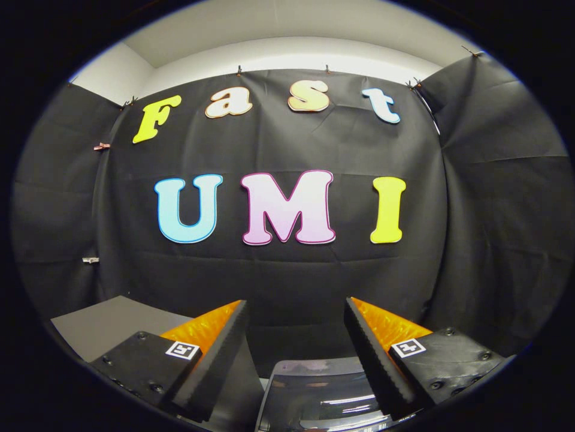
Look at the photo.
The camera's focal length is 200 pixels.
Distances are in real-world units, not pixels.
<question>Report the point-to-point distance between the spot at x=199, y=155 and the spot at x=252, y=170.</question>
<answer>25.7 centimetres</answer>
<question>what depth is the spot at x=302, y=208 at</question>
<answer>73.2 centimetres</answer>
<question>What is the Euclidean distance between the spot at x=437, y=188 and the spot at x=327, y=123?</question>
<answer>60.4 centimetres</answer>
<question>How long would a straight line from the spot at x=302, y=208 to the spot at x=361, y=277 be?</question>
<answer>39.7 centimetres</answer>
<question>What's the depth to the spot at x=437, y=188?</question>
<answer>70.6 centimetres</answer>
<question>Say the depth of the spot at x=329, y=157.</question>
<answer>73.4 centimetres</answer>
